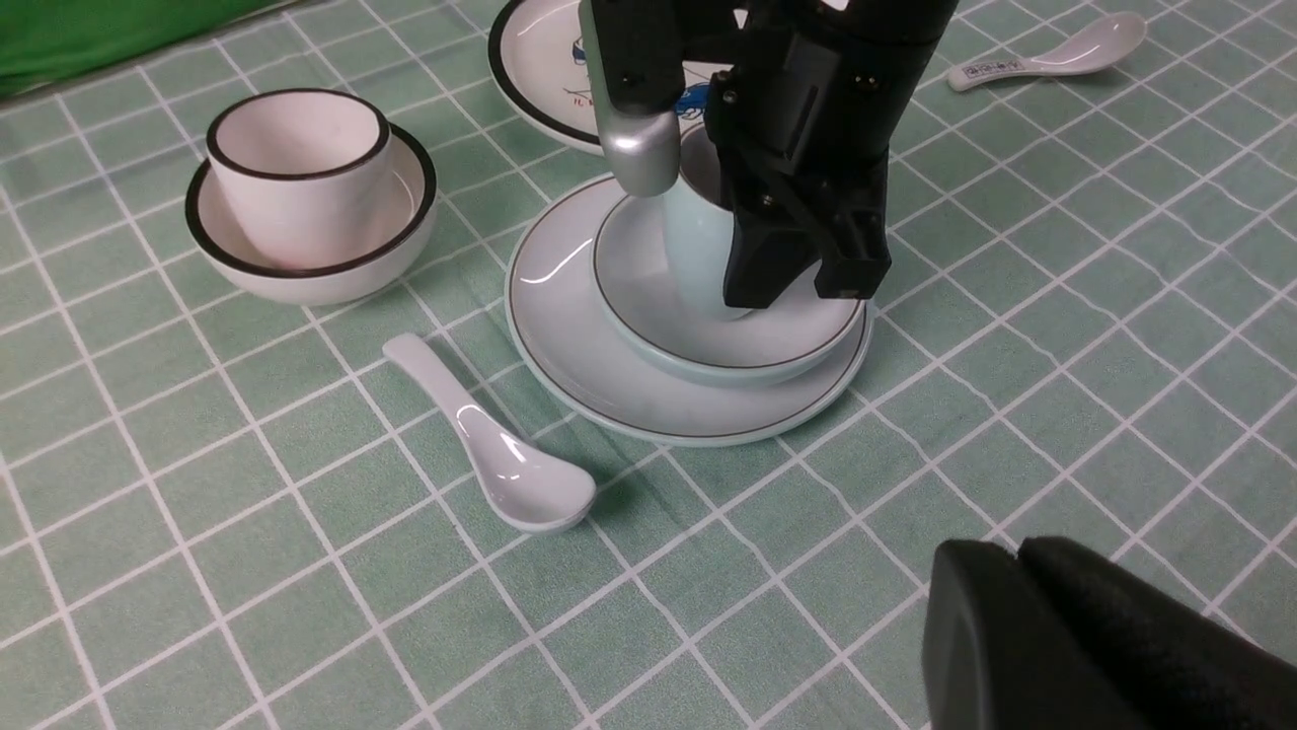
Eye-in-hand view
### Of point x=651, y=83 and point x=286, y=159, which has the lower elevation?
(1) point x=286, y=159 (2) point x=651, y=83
1

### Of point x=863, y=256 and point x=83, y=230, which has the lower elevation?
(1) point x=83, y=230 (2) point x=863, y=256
1

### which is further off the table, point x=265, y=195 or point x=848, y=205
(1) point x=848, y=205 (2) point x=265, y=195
1

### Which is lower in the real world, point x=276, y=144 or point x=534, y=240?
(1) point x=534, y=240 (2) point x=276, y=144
1

